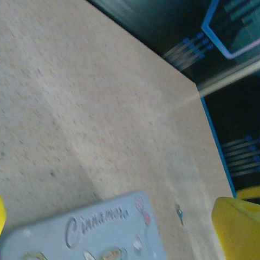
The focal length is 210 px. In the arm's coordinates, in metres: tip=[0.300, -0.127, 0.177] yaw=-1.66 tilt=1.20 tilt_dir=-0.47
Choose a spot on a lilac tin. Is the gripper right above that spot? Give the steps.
Lilac tin: pixel (67, 238)
Going straight down, the gripper lands at: (20, 227)
Offset right in the image ≈ 0.040 m
Offset up in the image ≈ -0.004 m
Image right, in the arm's axes = (cos(yaw), sin(yaw)) = (cos(-1.66), sin(-1.66)) = (-0.089, -0.996)
Image up, in the arm's axes = (-sin(yaw), cos(yaw)) = (0.996, -0.089)
Move = offset right * image right + offset up * image up = 0.040 * (-0.089, -0.996) + (-0.004) * (0.996, -0.089) = (-0.008, -0.039) m
Goal = tip + move = (0.300, -0.127) + (-0.008, -0.039) = (0.292, -0.166) m
Distance to move = sqrt((-0.008)^2 + (-0.039)^2) = 0.040 m
Lined up (within 0.02 m)? 0.040 >= 0.02, so no
